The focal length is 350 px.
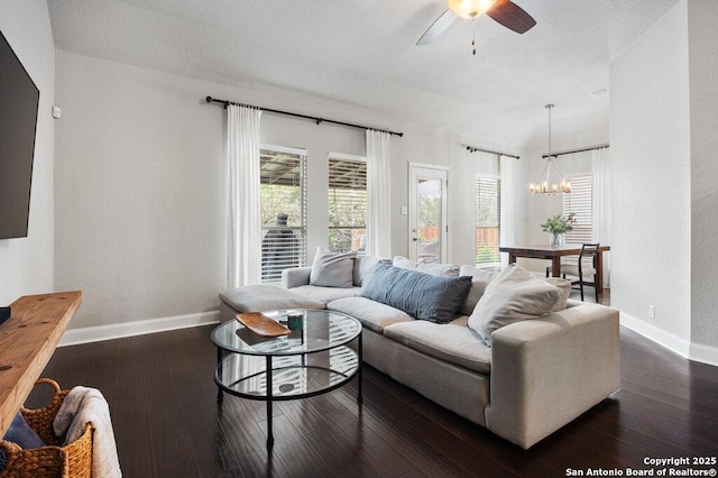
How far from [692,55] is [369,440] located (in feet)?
13.1

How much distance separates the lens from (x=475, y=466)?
170cm

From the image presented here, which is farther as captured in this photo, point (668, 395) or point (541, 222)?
point (541, 222)

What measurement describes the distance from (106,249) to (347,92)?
3444 mm

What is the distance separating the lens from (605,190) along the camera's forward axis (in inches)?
254

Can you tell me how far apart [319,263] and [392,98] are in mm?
2679

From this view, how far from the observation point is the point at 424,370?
2.30 meters

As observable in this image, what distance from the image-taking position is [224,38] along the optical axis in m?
3.67

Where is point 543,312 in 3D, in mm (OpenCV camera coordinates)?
(1093, 435, 2102)

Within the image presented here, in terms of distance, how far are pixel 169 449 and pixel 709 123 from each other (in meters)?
4.53

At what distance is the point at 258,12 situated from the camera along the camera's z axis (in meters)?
3.28

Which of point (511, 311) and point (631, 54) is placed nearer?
point (511, 311)

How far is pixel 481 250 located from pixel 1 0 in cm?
694

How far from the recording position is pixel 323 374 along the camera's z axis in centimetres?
258

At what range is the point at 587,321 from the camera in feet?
6.95

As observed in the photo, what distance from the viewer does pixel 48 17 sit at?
3.04 m

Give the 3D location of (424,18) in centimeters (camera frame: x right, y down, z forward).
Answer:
(63, -211, 339)

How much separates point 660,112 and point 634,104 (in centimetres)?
46

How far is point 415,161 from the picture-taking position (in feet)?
19.6

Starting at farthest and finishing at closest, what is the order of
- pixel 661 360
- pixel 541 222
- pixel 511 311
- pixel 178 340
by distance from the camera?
pixel 541 222 → pixel 178 340 → pixel 661 360 → pixel 511 311

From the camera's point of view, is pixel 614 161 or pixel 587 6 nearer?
pixel 587 6

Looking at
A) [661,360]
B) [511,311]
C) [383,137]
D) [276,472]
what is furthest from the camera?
[383,137]

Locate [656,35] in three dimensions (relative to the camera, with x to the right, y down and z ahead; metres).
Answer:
(2.91, -1.99, 3.47)
